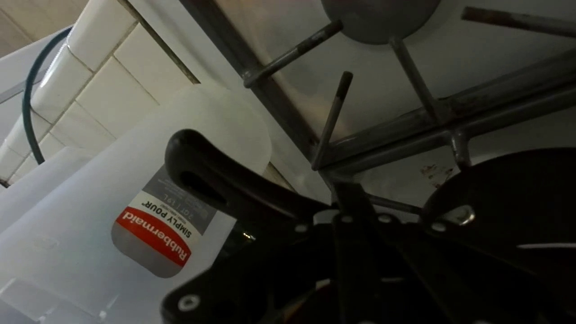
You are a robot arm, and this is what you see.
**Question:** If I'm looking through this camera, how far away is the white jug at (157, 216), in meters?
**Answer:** About 0.204 meters.

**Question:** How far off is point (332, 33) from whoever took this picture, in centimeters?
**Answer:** About 22.1 centimeters.

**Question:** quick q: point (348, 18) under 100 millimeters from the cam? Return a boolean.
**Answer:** False

